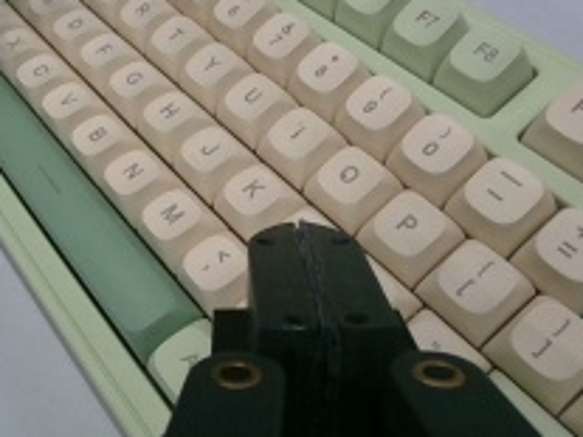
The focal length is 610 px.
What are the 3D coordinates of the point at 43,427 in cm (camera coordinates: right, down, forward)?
(-6.5, 5.5, 15.5)

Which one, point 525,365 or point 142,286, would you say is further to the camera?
point 142,286

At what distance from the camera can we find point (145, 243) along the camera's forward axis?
0.15m

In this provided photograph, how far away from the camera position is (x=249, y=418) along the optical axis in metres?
0.06

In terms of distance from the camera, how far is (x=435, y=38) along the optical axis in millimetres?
161

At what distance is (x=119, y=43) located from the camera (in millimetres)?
189

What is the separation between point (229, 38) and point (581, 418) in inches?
5.27

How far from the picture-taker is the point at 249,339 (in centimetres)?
8.1

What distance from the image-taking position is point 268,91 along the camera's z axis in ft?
0.55

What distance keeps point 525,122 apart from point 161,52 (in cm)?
10.4

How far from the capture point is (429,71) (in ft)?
0.54

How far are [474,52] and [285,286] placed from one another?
10.0 cm

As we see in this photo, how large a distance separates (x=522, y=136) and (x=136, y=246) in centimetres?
9.9

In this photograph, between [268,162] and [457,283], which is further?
[268,162]

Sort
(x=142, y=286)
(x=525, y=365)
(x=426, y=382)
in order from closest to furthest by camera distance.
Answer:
1. (x=426, y=382)
2. (x=525, y=365)
3. (x=142, y=286)

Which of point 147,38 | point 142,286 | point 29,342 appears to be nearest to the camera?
point 142,286

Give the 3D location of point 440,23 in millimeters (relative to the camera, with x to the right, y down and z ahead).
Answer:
(38, -50, 162)

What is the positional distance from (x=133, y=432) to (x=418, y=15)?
4.96 inches

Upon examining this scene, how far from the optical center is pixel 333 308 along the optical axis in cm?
7.7

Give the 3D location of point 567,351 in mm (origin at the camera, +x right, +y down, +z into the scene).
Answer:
(52, 25, 120)

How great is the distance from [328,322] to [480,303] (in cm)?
6.4

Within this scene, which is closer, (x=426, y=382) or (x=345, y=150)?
(x=426, y=382)

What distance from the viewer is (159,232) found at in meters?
0.15
